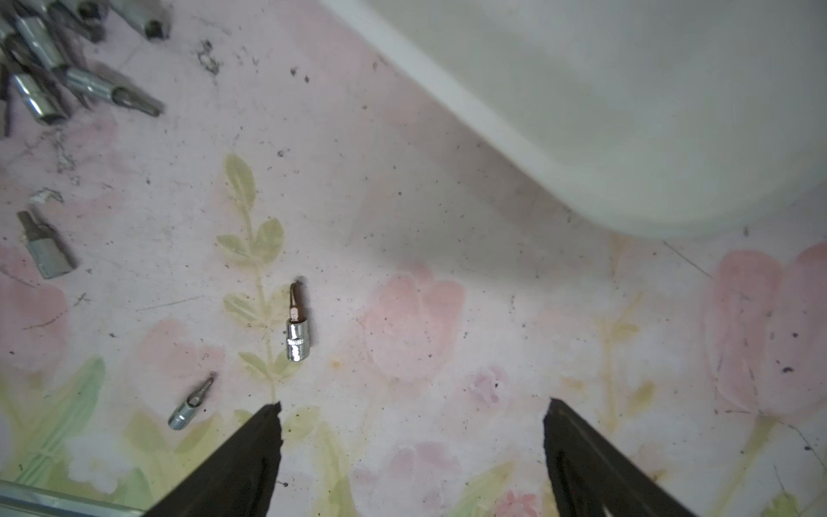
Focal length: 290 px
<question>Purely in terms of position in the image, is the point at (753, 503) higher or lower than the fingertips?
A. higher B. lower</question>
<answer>B.</answer>
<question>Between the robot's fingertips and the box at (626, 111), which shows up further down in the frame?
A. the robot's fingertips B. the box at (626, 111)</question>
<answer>A.</answer>
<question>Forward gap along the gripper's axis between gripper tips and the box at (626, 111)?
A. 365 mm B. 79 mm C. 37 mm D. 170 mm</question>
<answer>B.</answer>
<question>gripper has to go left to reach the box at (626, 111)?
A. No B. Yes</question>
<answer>A.</answer>
